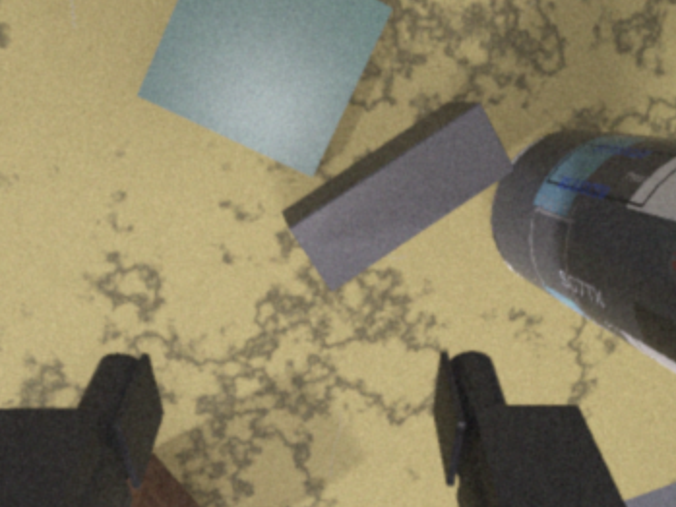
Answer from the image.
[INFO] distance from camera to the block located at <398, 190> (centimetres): 18.1
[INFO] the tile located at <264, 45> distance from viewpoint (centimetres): 18.0
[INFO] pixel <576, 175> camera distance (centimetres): 17.3
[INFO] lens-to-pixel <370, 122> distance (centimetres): 20.2
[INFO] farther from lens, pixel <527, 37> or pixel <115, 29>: pixel <527, 37>
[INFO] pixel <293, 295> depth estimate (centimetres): 21.5
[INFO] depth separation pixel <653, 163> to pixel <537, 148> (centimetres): 5.4
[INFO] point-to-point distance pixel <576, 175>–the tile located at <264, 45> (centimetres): 11.2
